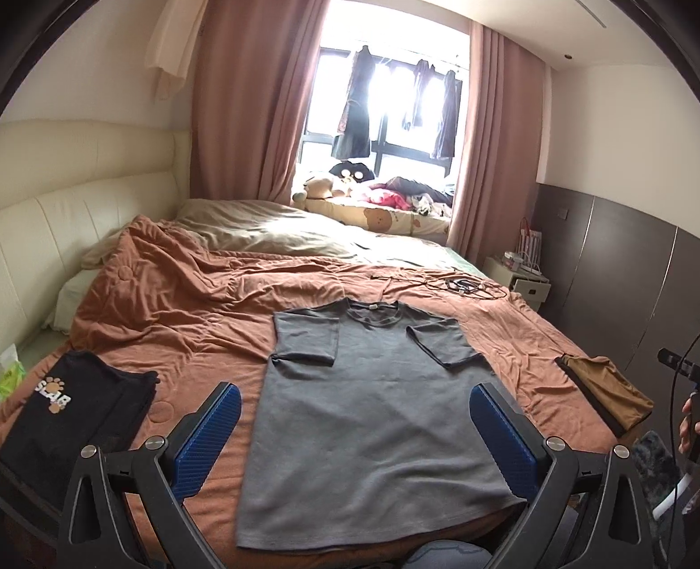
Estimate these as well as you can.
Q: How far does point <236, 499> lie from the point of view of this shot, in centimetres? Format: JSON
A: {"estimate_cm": 26.1}
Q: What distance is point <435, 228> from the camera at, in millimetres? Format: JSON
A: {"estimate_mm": 1954}
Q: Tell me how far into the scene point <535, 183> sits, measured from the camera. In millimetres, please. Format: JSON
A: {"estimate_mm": 1780}
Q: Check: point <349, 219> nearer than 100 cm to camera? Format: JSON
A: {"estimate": false}
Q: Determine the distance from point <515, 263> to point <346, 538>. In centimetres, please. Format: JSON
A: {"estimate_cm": 189.8}
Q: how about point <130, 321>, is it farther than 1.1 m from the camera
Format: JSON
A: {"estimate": false}
